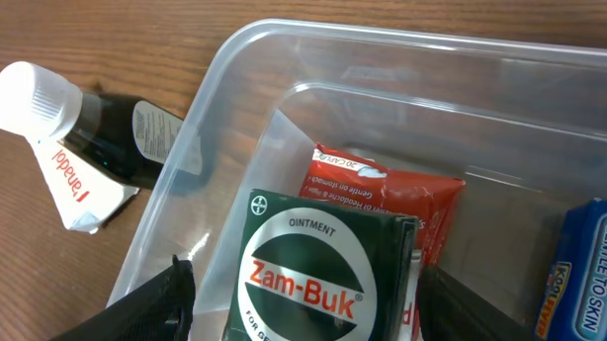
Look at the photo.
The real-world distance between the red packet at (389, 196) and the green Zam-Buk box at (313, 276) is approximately 4.6 cm.
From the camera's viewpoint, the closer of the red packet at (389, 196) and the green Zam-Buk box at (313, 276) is the green Zam-Buk box.
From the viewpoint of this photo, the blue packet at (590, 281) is 10.8 cm away.
